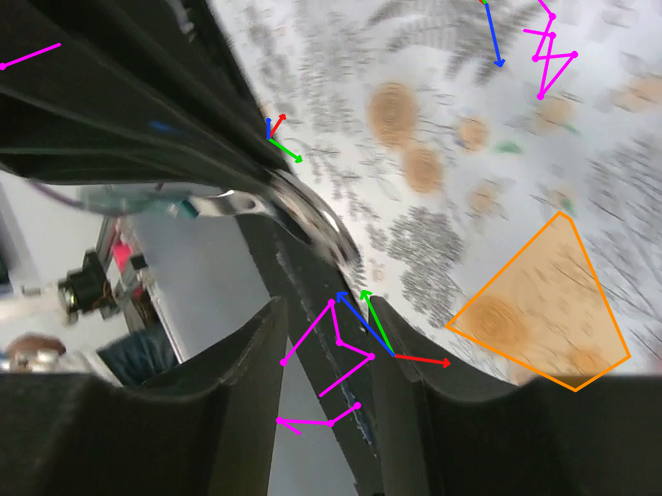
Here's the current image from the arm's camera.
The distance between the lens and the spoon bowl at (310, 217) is 5.2 inches.
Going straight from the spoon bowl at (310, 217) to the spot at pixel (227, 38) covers 12.0 inches.
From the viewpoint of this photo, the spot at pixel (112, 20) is 3.5 inches away.
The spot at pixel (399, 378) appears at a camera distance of 3.2 inches.
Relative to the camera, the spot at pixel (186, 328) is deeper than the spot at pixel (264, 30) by 14.7 inches.
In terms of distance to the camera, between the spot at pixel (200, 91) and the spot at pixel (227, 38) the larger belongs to the spot at pixel (227, 38).
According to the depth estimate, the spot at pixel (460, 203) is 9.5 inches from the camera.
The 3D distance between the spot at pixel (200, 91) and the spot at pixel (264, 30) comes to 9.9 inches.
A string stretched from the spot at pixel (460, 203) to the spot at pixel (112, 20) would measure 7.8 inches.
